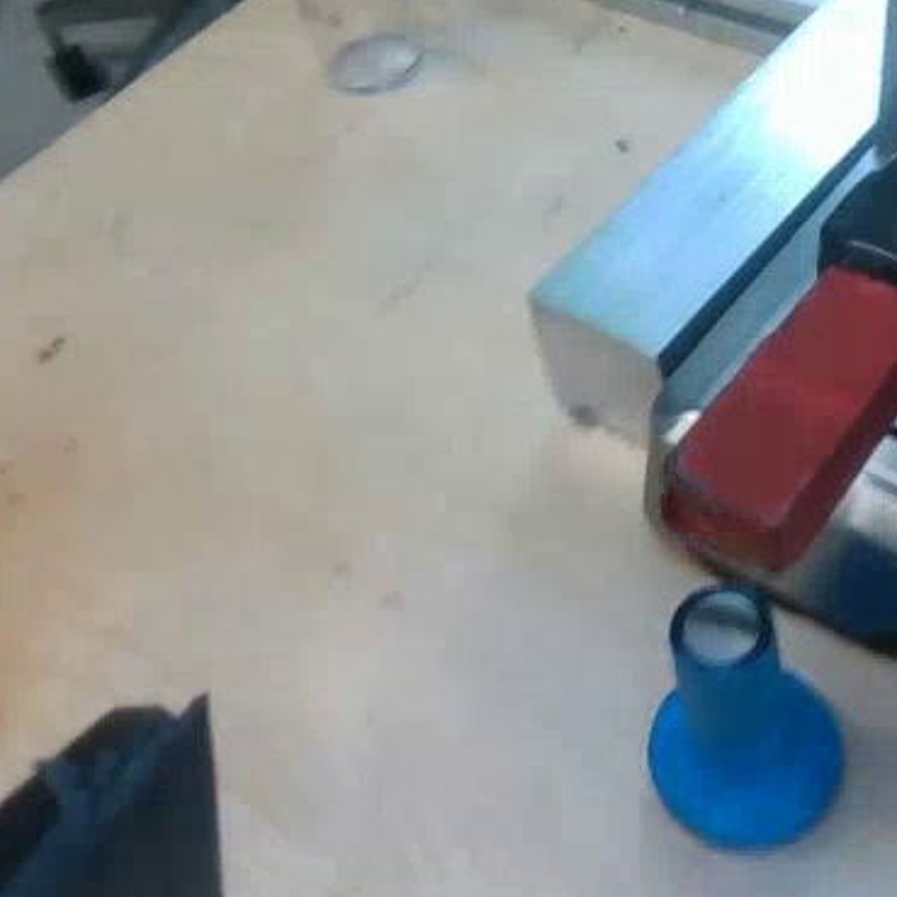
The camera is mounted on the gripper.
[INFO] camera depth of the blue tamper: 0.354 m
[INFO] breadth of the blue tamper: 0.047 m
